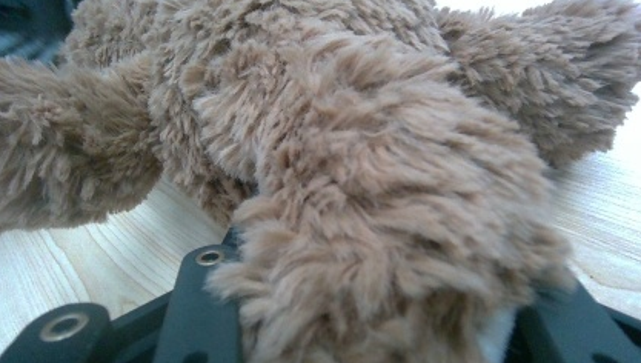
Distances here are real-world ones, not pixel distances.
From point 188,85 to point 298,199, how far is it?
5.4 centimetres

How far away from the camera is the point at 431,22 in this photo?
10.3 centimetres

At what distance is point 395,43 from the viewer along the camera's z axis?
8.6 centimetres

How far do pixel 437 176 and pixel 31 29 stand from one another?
26.2cm

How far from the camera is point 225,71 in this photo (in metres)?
0.09

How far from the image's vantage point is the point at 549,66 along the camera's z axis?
0.390 ft

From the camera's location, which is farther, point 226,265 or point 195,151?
point 195,151

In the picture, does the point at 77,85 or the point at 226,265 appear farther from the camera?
the point at 77,85

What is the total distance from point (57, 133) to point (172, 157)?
32mm

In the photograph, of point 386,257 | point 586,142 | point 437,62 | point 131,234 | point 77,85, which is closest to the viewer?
point 386,257

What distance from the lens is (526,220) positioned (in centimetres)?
6.3

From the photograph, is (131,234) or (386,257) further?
(131,234)

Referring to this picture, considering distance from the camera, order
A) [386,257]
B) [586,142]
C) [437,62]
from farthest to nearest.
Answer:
1. [586,142]
2. [437,62]
3. [386,257]

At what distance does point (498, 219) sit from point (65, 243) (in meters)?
0.25

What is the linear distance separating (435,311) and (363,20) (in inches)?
2.99

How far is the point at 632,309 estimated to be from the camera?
11.3cm

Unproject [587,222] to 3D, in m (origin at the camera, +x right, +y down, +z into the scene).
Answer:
(0.112, 0.017, 0.138)

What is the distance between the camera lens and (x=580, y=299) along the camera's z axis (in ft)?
0.21

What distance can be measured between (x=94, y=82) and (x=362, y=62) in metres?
0.09

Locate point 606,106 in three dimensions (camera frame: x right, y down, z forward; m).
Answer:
(0.108, -0.028, 0.124)

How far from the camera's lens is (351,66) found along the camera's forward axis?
8.0cm

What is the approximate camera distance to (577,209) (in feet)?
0.47

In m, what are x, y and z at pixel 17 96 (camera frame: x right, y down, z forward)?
(-0.084, -0.024, 0.093)
